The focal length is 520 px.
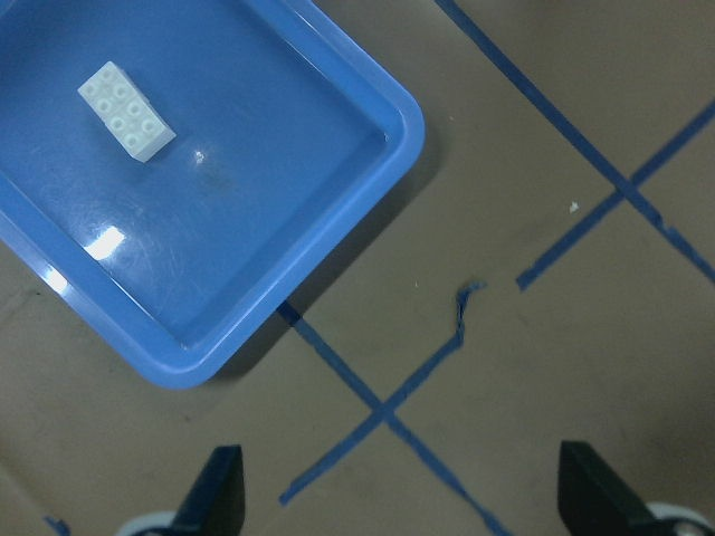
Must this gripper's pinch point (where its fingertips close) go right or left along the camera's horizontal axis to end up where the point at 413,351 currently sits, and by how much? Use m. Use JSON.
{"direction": "right", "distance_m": 0.025}

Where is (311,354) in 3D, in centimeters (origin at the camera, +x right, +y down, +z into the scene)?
(-3.9, 6.6, 37.8)

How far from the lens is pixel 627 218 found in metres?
0.371

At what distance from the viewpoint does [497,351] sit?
0.373 m

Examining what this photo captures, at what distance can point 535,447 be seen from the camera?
14.64 inches

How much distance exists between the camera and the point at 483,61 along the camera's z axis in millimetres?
376

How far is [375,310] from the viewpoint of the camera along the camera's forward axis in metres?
0.377

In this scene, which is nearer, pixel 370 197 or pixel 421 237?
pixel 370 197

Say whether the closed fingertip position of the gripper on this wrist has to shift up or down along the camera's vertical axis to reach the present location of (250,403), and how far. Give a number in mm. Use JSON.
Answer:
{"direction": "down", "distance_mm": 42}

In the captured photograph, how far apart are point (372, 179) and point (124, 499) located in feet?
0.981

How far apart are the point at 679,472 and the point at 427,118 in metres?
0.313

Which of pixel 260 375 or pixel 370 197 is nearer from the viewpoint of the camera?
pixel 370 197

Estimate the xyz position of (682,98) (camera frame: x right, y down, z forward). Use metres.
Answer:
(0.229, -0.120, 0.370)

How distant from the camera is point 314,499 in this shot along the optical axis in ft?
1.239

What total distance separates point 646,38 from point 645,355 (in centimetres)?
22.9

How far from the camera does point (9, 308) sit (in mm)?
388

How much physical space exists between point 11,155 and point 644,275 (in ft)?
1.563

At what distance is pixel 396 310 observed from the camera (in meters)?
0.376

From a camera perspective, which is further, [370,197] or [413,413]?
[413,413]

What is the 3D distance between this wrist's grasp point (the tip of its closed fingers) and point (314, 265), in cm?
20.5

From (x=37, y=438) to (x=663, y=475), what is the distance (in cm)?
46.1

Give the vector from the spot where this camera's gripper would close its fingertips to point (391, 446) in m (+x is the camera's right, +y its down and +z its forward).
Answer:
(0.009, 0.072, 0.216)

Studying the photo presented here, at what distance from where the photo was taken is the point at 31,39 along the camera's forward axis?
0.389 meters

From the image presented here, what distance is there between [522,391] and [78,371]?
1.076 feet

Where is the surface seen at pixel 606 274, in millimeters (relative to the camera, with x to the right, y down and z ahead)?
(174, 7, 371)
